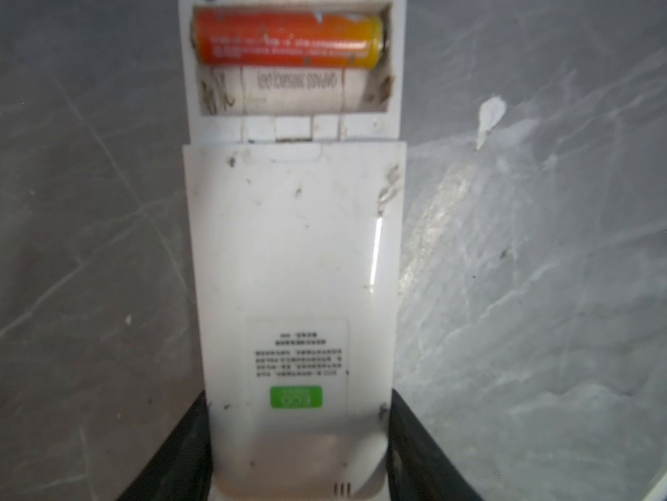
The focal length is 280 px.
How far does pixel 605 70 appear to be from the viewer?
0.289 feet

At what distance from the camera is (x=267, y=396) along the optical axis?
79mm

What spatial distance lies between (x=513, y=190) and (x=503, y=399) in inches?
2.70

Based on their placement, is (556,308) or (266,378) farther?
(556,308)

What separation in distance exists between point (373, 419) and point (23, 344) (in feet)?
0.39

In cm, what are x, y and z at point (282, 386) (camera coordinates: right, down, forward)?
(-1.5, 3.6, 7.9)

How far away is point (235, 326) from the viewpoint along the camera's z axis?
0.07 metres

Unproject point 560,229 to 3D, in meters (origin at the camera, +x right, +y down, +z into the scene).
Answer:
(0.070, -0.006, 0.097)

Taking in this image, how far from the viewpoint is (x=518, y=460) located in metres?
0.12

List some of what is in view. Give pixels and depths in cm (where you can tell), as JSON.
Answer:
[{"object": "remote control", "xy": [290, 260]}, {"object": "orange battery", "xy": [286, 41], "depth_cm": 6.3}]

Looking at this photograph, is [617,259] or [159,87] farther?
[617,259]

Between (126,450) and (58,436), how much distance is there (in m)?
0.03

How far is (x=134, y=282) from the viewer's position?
0.09 m

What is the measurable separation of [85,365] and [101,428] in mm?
25

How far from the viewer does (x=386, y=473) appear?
8.8 centimetres

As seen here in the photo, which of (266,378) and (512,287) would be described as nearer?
(266,378)

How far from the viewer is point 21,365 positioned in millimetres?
86

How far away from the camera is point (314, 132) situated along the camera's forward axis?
0.07 m
